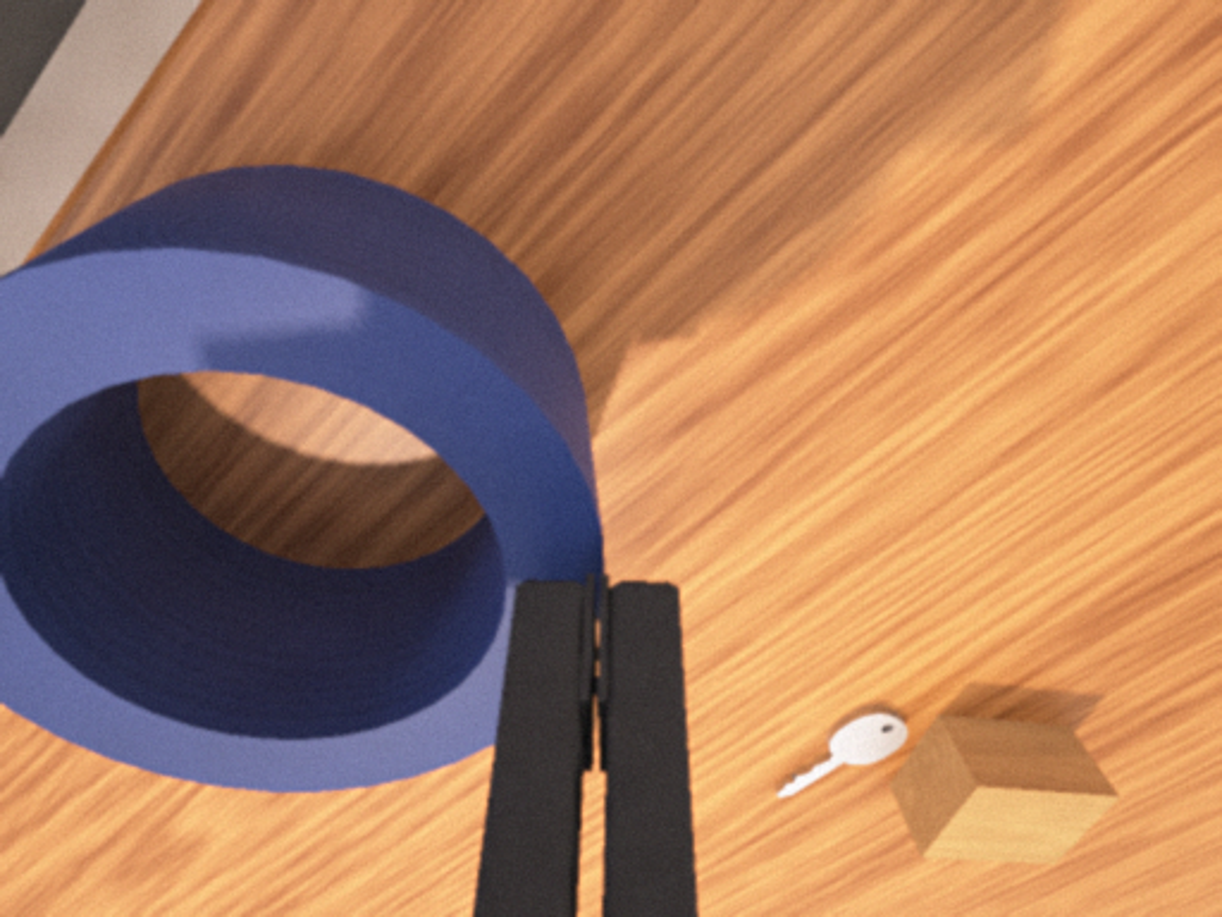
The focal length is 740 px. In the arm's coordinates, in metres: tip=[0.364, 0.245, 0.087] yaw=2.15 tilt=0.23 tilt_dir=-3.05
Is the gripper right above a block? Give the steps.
Block: pixel (998, 791)
Going straight down, the gripper lands at: (596, 588)
Error right in the picture ≈ 0.115 m
Error up in the picture ≈ -0.109 m
Picture right, in the arm's axes = (cos(yaw), sin(yaw)) = (cos(2.15), sin(2.15)) = (-0.547, 0.837)
Picture up, in the arm's axes = (-sin(yaw), cos(yaw)) = (-0.837, -0.547)
Move = error right · picture right + error up · picture up = 0.115 · (-0.547, 0.837) + (-0.109) · (-0.837, -0.547) = (0.028, 0.156) m
Target = tip + move = (0.364, 0.245) + (0.028, 0.156) = (0.392, 0.401) m
Length of the move = √(0.028² + 0.156²) = 0.158 m
Lined up (within 0.02 m)? 0.158 ≥ 0.02, so no
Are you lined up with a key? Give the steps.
Key: pixel (853, 743)
Going straight down, the gripper lands at: (596, 588)
Error right in the picture ≈ 0.082 m
Error up in the picture ≈ -0.112 m
Picture right, in the arm's axes = (cos(yaw), sin(yaw)) = (cos(2.15), sin(2.15)) = (-0.547, 0.837)
Picture up, in the arm's axes = (-sin(yaw), cos(yaw)) = (-0.837, -0.547)
Move = error right · picture right + error up · picture up = 0.082 · (-0.547, 0.837) + (-0.112) · (-0.837, -0.547) = (0.049, 0.130) m
Target = tip + move = (0.364, 0.245) + (0.049, 0.130) = (0.413, 0.375) m
Length of the move = √(0.049² + 0.130²) = 0.139 m
Lined up (within 0.02 m)? 0.139 ≥ 0.02, so no
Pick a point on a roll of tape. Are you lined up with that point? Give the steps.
Roll of tape: pixel (223, 614)
Going straight down, the gripper lands at: (596, 588)
Error right in the picture ≈ -0.076 m
Error up in the picture ≈ -0.025 m
Picture right, in the arm's axes = (cos(yaw), sin(yaw)) = (cos(2.15), sin(2.15)) = (-0.547, 0.837)
Picture up, in the arm's axes = (-sin(yaw), cos(yaw)) = (-0.837, -0.547)
Move = error right · picture right + error up · picture up = -0.076 · (-0.547, 0.837) + (-0.025) · (-0.837, -0.547) = (0.062, -0.050) m
Target = tip + move = (0.364, 0.245) + (0.062, -0.050) = (0.426, 0.195) m
Length of the move = √(0.062² + (-0.050)²) = 0.080 m
Lined up (within 0.02 m)? 0.080 ≥ 0.02, so no
